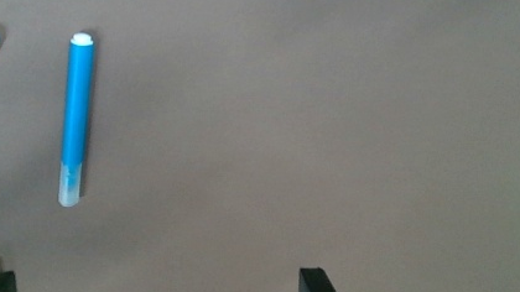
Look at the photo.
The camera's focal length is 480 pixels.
Prompt: Can you confirm the jaws are lined up with the blue marker near (x=81, y=51) to within 0.04 metres? Return a boolean.
Response: False

Prompt: How far ahead of the fingertips is the blue marker near (x=81, y=51), measured along the gripper's pointing direction? (in meters)
Response: About 0.171 metres

